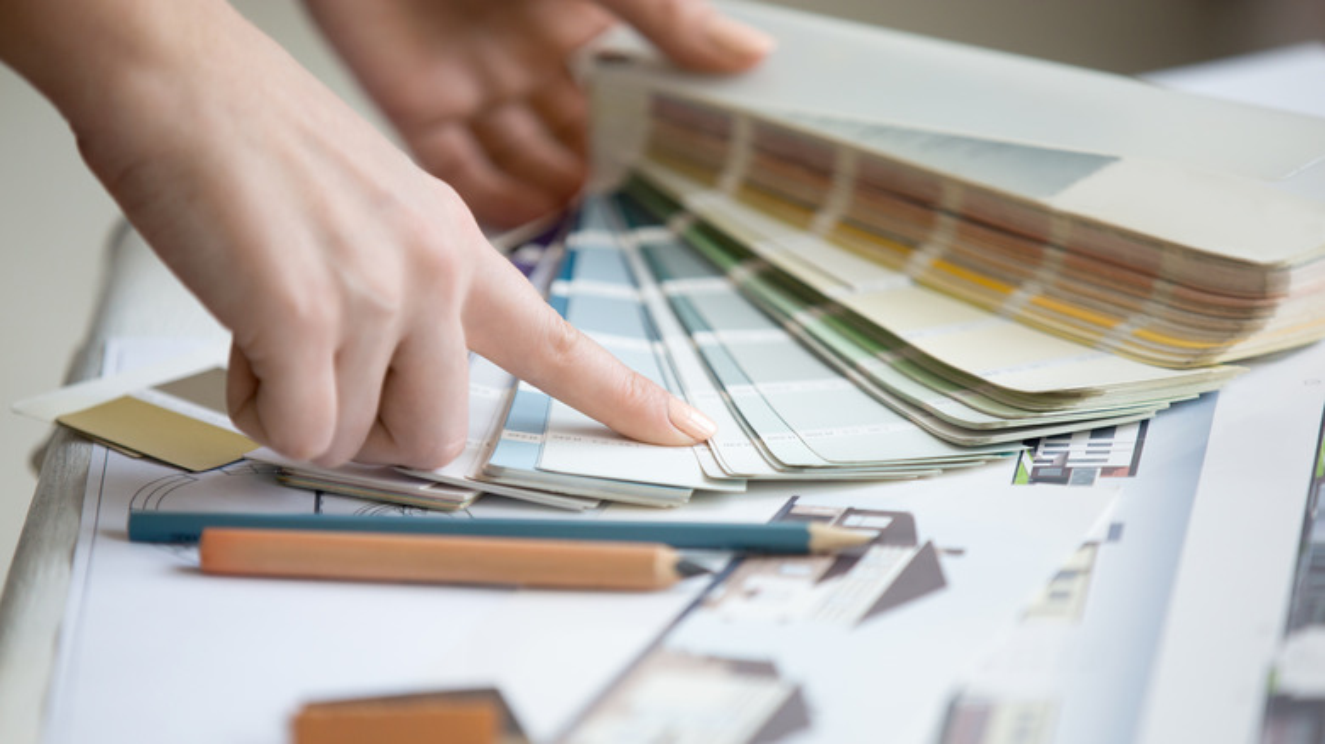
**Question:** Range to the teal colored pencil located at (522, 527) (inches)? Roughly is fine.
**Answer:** 16

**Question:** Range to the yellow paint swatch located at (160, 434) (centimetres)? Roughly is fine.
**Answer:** 47

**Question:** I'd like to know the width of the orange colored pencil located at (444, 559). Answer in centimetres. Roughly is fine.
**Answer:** 1

